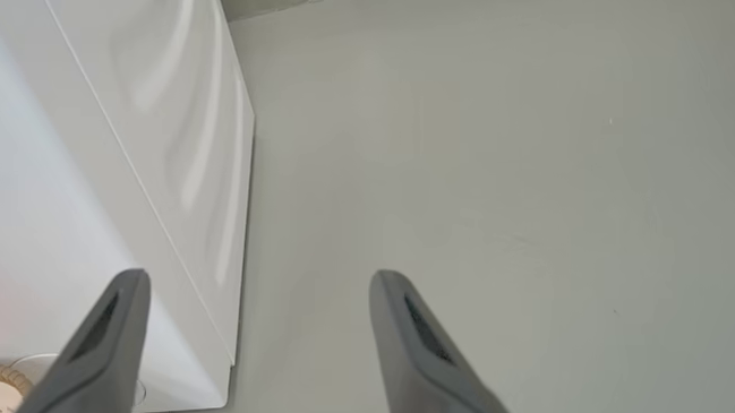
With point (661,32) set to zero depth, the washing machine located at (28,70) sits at -59 cm.
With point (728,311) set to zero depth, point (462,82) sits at 28 cm.
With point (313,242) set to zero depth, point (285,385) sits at -12 cm.
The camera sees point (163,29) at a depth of 43 cm.
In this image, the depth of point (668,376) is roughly 47 cm.
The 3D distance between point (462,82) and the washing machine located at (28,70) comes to 64 cm.
